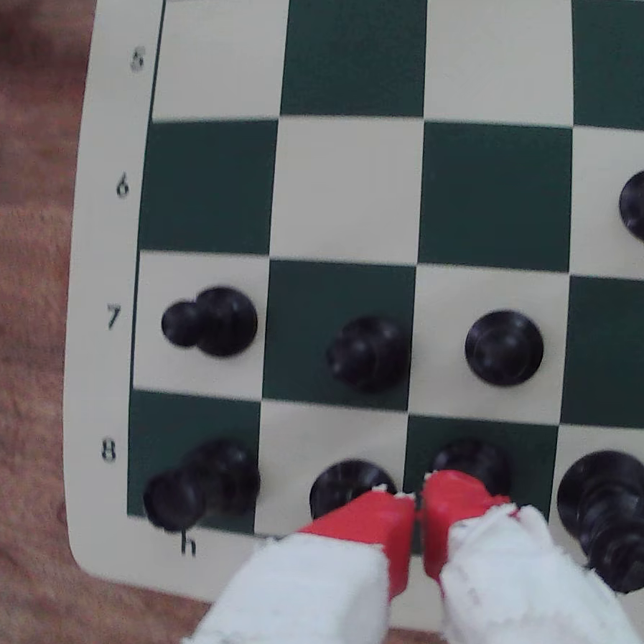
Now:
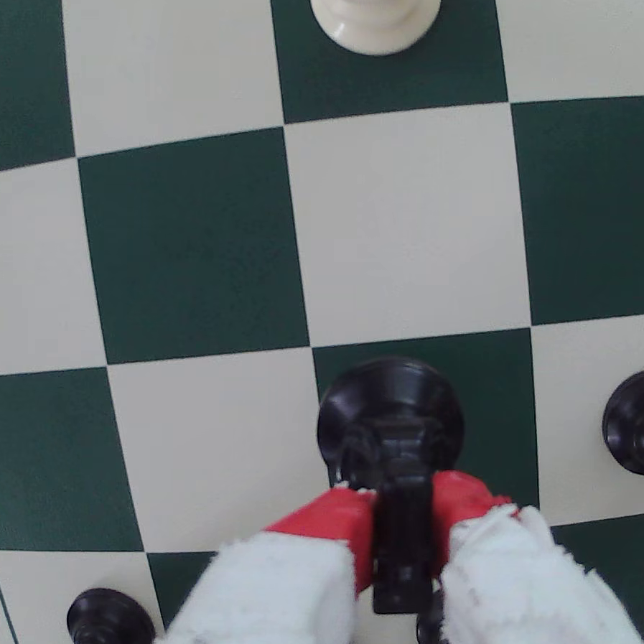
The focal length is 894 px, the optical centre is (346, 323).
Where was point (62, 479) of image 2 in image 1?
[223, 200]
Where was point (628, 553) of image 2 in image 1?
[636, 315]
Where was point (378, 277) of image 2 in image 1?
[476, 81]
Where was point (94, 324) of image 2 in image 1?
[278, 90]
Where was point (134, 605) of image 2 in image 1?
[251, 307]
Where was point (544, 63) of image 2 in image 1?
out of view
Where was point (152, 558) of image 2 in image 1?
[276, 268]
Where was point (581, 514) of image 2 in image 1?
[602, 273]
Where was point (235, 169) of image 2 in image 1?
[395, 5]
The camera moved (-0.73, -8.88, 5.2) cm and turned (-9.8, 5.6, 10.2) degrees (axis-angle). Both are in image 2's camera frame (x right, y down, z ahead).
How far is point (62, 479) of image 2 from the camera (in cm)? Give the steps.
In image 1: (223, 200)
Lens distortion: too large to triangulate
Depth ≈ 15.6 cm
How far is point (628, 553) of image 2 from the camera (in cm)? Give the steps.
In image 1: (636, 315)
Lens distortion: too large to triangulate
Depth ≈ 15.0 cm
